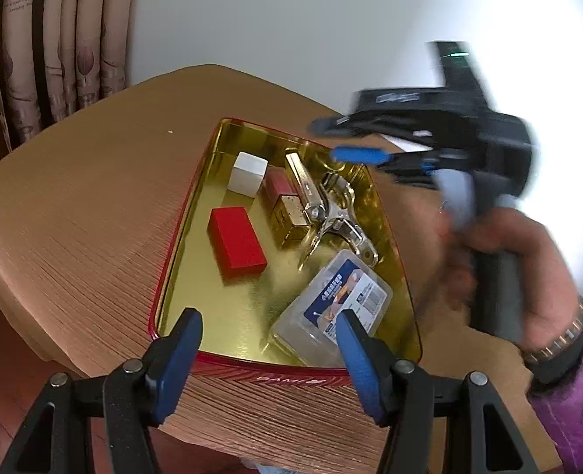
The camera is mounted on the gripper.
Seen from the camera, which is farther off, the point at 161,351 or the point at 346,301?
The point at 346,301 is further.
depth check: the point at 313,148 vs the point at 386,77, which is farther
That would be the point at 386,77.
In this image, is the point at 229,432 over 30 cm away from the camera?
No.
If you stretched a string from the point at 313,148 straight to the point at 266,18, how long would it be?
Straight line: 42.1 cm.
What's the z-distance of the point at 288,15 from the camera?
44.2 cm from the camera.
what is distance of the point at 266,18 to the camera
I'd estimate 45.6 cm.
